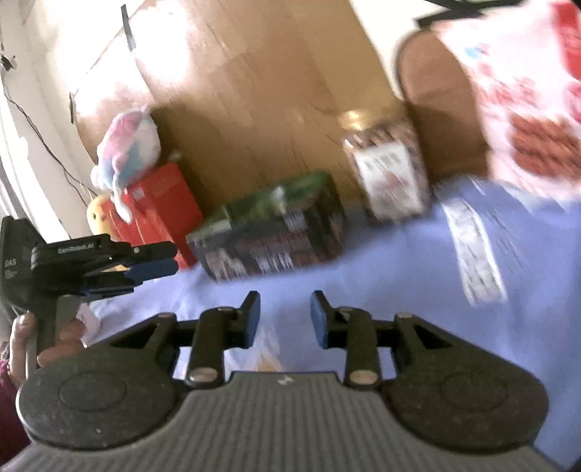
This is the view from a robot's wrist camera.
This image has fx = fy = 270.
Question: How far does the red box @ (159,214) lie from the point of view of this shot (centimeters)?
Answer: 45.1 centimeters

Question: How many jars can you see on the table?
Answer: There is one jar on the table.

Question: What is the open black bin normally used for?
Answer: Holding and storing items

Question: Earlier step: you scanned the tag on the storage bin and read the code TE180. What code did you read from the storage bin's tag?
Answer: The code I read was TE180.

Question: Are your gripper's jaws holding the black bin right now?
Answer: No, the black bin is standing on the table away from the jaws.

Question: The nut jar @ (388,174) and the plush toy @ (126,145): which of them is farther from the lens?
Answer: The plush toy

Question: depth from camera for the surface at (321,129)
(in centimeters)
Answer: 40.0 centimeters

